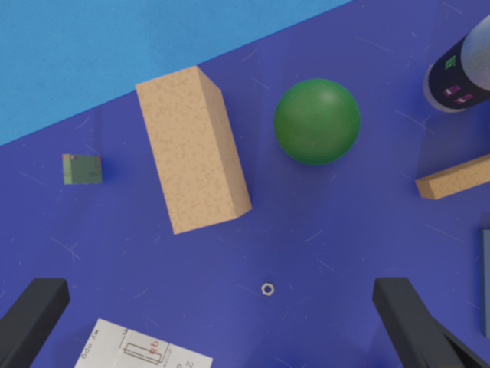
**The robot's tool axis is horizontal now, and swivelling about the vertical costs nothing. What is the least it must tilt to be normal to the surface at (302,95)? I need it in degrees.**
54

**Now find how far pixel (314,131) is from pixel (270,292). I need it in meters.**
0.150

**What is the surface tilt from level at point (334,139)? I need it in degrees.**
37

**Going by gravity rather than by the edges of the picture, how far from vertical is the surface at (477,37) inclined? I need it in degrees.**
19

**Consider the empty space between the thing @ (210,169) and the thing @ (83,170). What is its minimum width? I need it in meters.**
0.080

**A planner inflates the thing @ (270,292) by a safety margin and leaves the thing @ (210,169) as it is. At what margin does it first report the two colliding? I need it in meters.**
0.066

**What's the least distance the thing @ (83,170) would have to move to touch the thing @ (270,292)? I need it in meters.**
0.175

